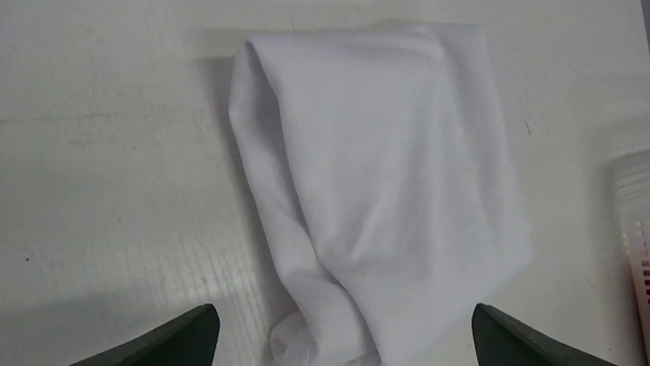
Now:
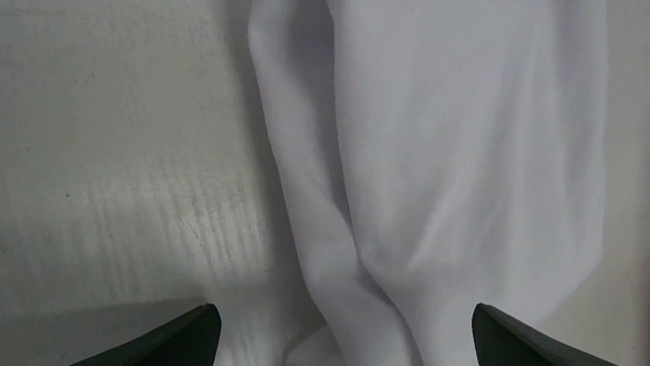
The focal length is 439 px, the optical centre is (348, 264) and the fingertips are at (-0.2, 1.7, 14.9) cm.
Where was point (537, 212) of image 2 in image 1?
[456, 217]
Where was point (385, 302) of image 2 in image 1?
[337, 287]
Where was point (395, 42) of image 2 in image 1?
[321, 108]
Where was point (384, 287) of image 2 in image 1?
[335, 275]
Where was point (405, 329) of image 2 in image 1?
[353, 305]
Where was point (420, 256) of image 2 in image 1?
[360, 251]
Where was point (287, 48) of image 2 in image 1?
[255, 119]
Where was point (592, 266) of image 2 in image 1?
[521, 261]
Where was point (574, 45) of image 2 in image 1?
[472, 97]
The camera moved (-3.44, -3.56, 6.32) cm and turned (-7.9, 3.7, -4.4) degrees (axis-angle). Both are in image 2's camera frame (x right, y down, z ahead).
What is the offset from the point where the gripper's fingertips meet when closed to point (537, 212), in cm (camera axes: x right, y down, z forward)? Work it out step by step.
In image 1: (456, 217)
Lens distortion: small
Corrected for the turn = (456, 217) rotated by (7.9, -3.7, 4.4) degrees = (434, 163)
Parallax in x = 434 − 537 = -103 px
Pixels from centre = 434 − 348 = 86 px
Depth = (focal length × move right − pixels from centre × move ahead) ÷ parallax = (439 × (-3.44) − 86 × 6.32) ÷ (-103) = (-1510.16 − 543.52) ÷ (-103) = -2053.68 ÷ (-103) = 19.9 cm
Right of the camera = (x − centre x) × depth ÷ focal length = (537 − 348) × 19.9 ÷ 439 = 8.6 cm
Down from the camera = (y − centre y) × depth ÷ focal length = (212 − 264) × 19.9 ÷ 439 = -2.4 cm
From the fingertips = (right, down, depth) − fingertips = (8.6, -2.4, 19.9) − (-0.2, 1.7, 14.9) = (8.8, -4.1, 5.0) cm
Would the fingertips close on that exact spot? no
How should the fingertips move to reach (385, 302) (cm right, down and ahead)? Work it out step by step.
In image 1: (337, 287)
Lens distortion: small
Corrected for the turn = (337, 287) rotated by (7.9, -3.7, 4.4) degrees = (309, 224)
Parallax in y = 224 − 302 = -78 px
Pixels from centre = 224 − 264 = -40 px
Depth = (focal length × move down − pixels from centre × move ahead) ÷ parallax = (439 × (-3.56) − (-40) × 6.32) ÷ (-78) = (-1562.84 − (-252.8)) ÷ (-78) = -1310.04 ÷ (-78) = 16.8 cm
Right of the camera = (x − centre x) × depth ÷ focal length = (385 − 348) × 16.8 ÷ 439 = 1.4 cm
Down from the camera = (y − centre y) × depth ÷ focal length = (302 − 264) × 16.8 ÷ 439 = 1.5 cm
From the fingertips = (right, down, depth) − fingertips = (1.4, 1.5, 16.8) − (-0.2, 1.7, 14.9) = (1.6, -0.2, 1.9) cm
Would the fingertips close on that exact spot? maybe
